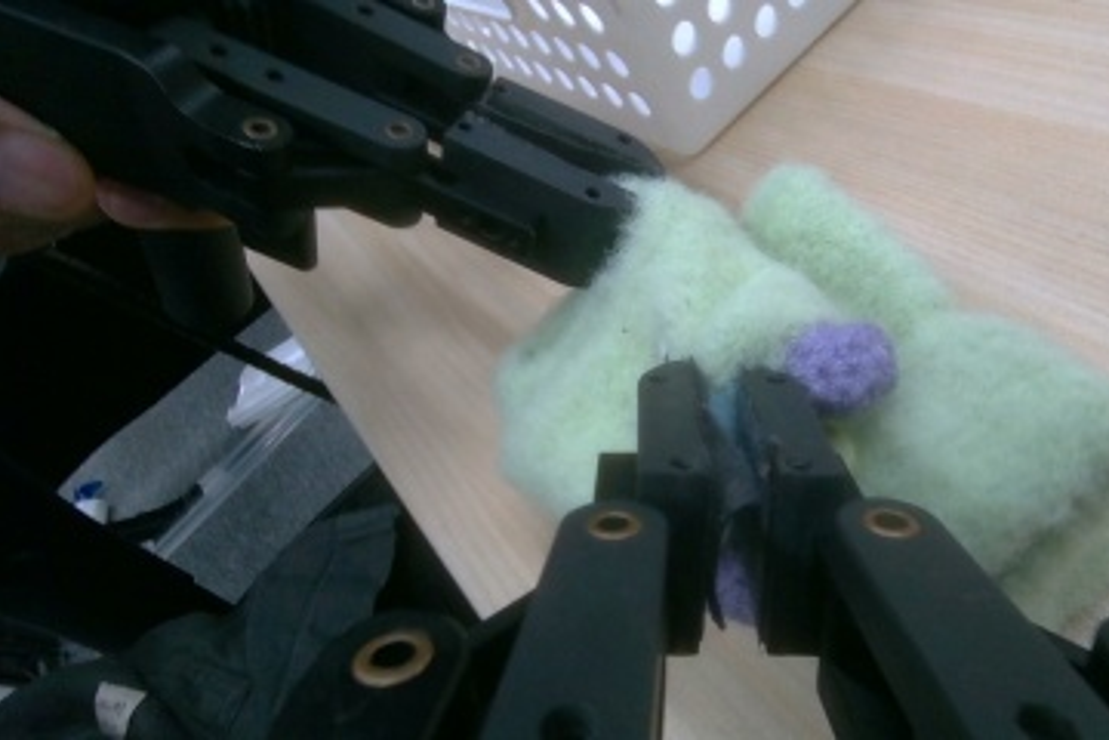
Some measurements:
Q1. Where along the depth axis is the purple bump, counting from the camera? Tell me briefly.
A1. It's roughly 9.4 centimeters from the lens.

Q2. Hey, how wide's the purple bump? Tell me briefly.
A2. Just about 1.6 centimeters.

